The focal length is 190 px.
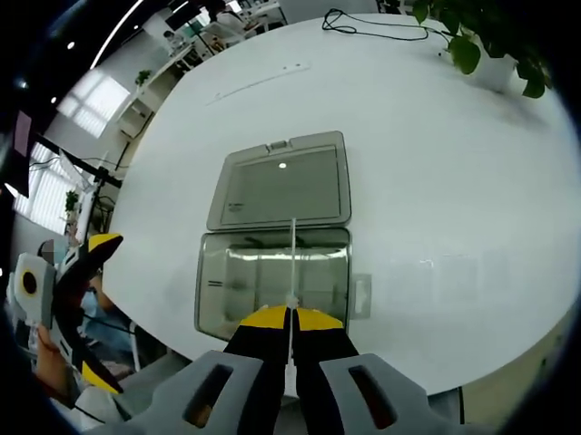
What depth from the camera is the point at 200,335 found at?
0.218 metres

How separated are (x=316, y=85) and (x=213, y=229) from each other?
30.3cm

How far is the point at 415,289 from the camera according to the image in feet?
0.498

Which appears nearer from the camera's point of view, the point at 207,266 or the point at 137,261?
the point at 207,266

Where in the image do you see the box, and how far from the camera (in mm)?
(246, 273), 220 mm

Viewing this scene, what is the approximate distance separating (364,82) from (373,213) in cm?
24.5

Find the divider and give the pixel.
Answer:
(292, 258)

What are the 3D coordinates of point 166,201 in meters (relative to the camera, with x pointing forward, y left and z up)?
(0.335, 0.256, 0.042)

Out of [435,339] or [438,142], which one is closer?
[435,339]

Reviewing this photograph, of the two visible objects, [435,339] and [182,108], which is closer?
[435,339]

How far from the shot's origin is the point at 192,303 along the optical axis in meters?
0.238

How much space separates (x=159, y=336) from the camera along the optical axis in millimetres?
245

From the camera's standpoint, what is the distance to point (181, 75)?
8.555 feet

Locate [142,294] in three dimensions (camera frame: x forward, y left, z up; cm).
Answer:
(29.1, 30.7, -15.0)

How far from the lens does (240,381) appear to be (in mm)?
44

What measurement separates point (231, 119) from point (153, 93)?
3.658 meters

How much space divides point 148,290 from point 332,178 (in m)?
0.383

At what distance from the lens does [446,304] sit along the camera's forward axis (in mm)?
133

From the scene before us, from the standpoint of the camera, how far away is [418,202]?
0.175 metres
